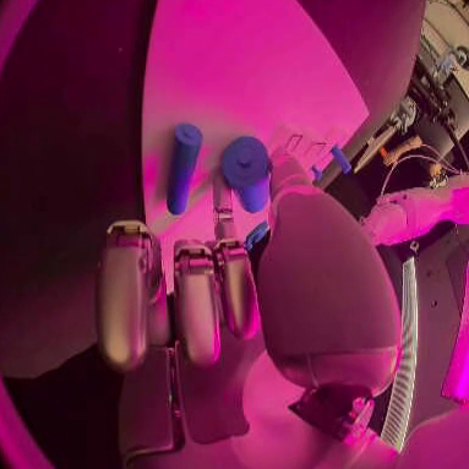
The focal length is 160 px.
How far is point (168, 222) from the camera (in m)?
0.136
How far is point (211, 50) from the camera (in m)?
0.060
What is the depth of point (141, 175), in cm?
8.5
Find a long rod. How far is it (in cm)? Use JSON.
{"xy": [184, 167], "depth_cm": 7.9}
